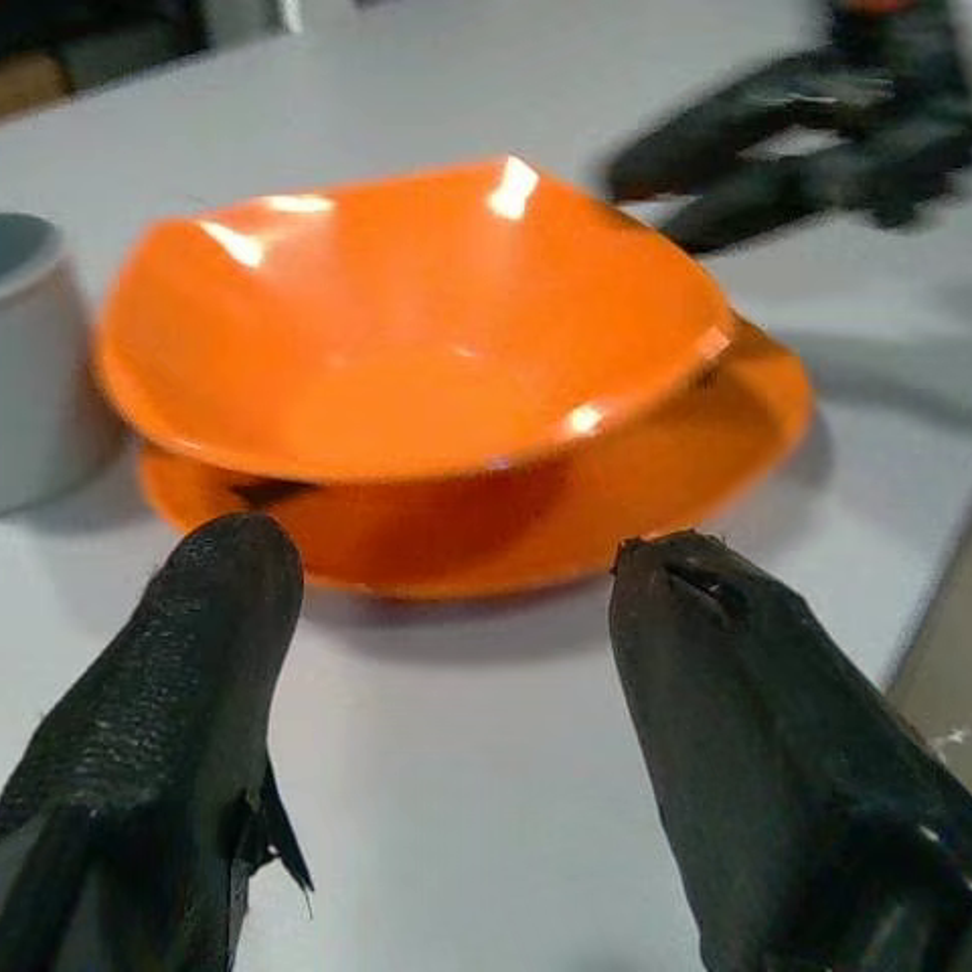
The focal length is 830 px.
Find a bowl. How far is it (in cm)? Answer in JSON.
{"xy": [410, 327], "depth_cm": 32.7}
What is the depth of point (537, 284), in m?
0.308
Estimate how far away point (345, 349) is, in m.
0.325
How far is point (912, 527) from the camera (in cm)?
24.6
